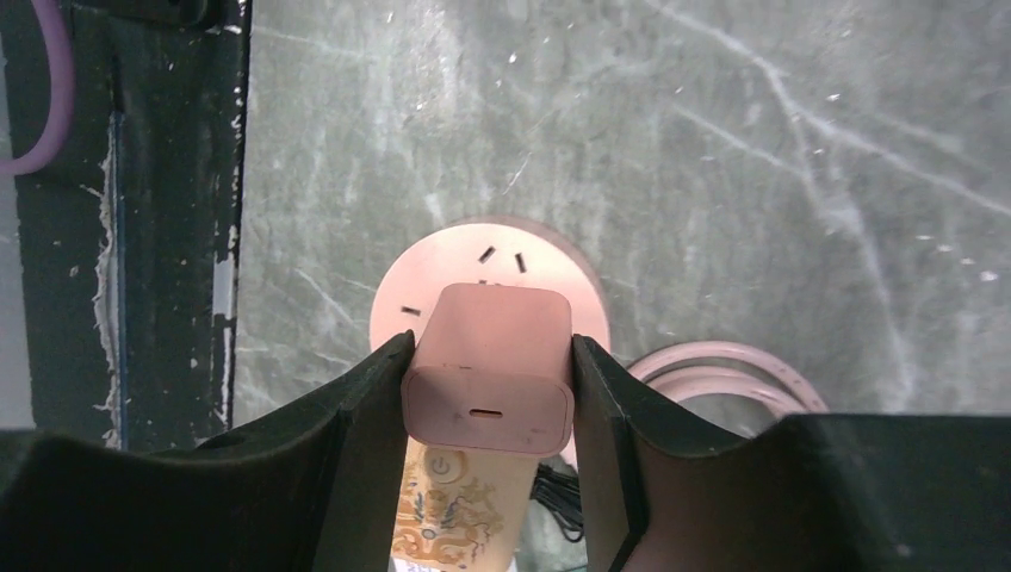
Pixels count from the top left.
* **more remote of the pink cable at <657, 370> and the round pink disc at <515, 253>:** The pink cable.
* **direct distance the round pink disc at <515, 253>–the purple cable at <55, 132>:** 24 cm.
